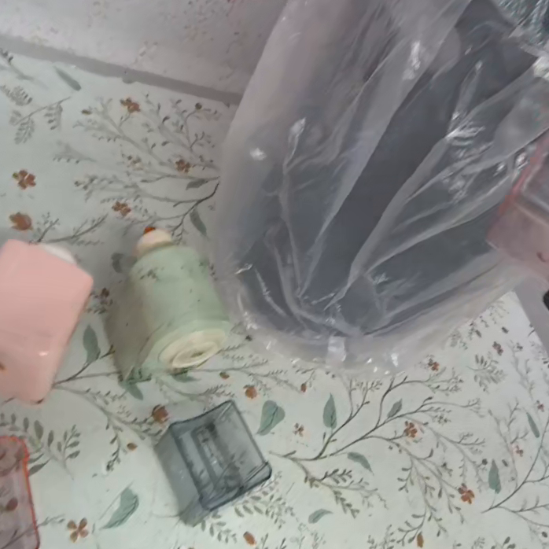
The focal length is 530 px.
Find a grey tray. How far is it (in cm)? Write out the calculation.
Location: (215, 456)
Edge pixels: (168, 481), (252, 435)
Size in pixels = sqrt((252 - 168)^2 + (481 - 435)^2) = 96 px
True size: about 6.9 cm
Depth = focal length * true size / size in pixels = 530 * 6.9 / 96 = 38.1 cm
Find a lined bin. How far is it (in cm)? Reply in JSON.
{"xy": [411, 178], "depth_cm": 30.4}
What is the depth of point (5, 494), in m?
0.299
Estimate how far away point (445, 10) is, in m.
0.265
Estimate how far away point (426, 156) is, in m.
0.296
